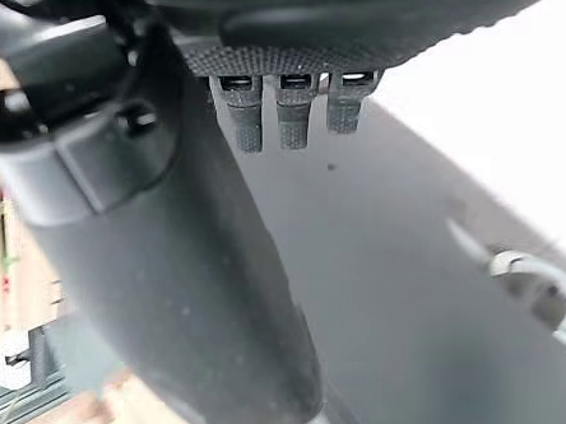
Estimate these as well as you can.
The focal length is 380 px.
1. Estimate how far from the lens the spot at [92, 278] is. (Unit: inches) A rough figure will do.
2 in.
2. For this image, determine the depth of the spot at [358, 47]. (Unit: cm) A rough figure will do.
7 cm.
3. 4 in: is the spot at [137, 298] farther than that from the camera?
No.
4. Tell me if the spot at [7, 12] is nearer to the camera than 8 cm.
Yes.
